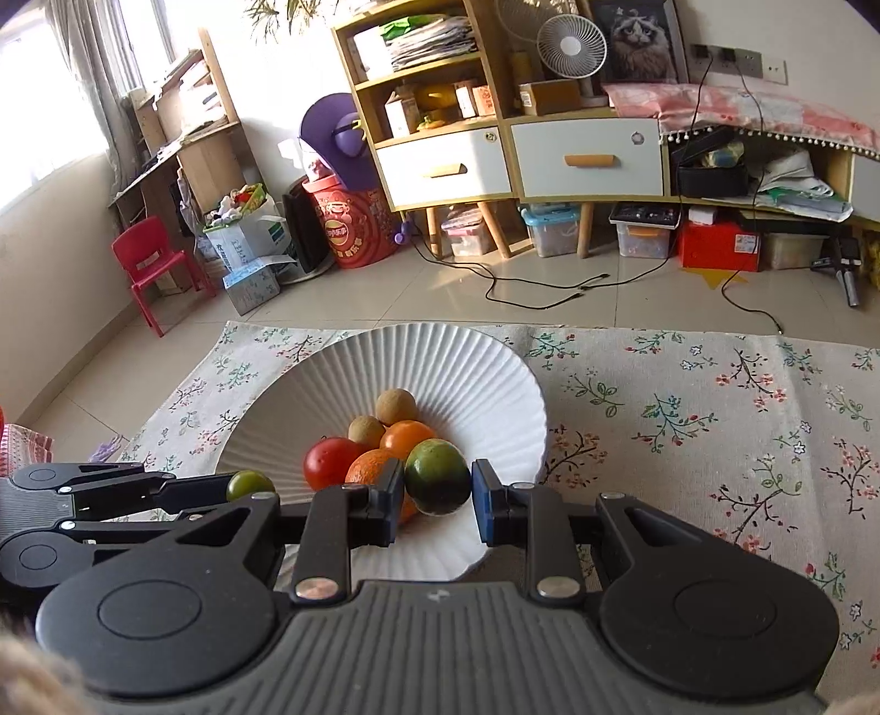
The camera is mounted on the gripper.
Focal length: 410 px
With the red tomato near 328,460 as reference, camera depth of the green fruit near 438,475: closer.
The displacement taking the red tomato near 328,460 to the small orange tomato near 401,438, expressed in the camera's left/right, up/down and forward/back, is 4.2 centimeters right, 1.4 centimeters up and 0.0 centimeters back.
